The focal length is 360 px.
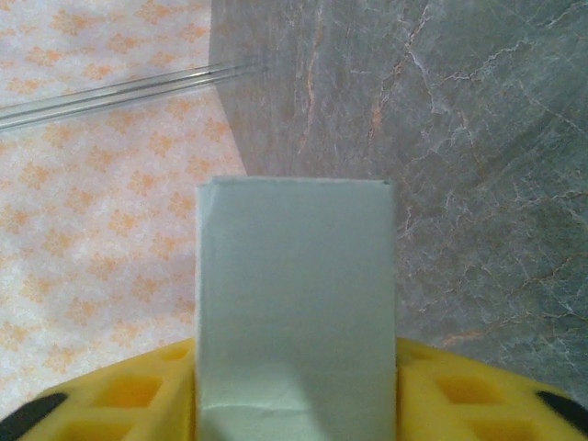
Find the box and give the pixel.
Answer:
[295,304]

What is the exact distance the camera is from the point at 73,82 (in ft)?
2.23

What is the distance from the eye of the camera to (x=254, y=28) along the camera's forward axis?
449mm

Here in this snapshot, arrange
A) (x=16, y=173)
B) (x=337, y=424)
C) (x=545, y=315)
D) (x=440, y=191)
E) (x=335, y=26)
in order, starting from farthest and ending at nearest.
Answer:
(x=16, y=173) > (x=335, y=26) > (x=440, y=191) > (x=545, y=315) > (x=337, y=424)

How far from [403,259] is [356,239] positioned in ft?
0.80

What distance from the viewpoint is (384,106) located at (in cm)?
25.5

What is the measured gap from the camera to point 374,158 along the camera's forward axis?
0.29 m

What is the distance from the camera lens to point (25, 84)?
0.64m

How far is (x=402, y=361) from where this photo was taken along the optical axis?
76mm

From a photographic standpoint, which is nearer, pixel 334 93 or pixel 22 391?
pixel 334 93

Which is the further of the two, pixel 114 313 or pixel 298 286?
pixel 114 313

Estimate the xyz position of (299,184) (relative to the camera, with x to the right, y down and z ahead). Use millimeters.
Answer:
(0, -7, 72)

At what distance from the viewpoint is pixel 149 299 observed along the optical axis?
741 mm

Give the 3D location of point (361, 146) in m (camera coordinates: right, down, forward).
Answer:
(0.054, -0.060, 0.303)

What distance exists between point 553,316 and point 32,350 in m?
0.83

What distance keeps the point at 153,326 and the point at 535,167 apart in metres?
0.75

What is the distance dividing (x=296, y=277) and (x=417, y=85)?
0.19m

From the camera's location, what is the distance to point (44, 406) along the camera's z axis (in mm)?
60
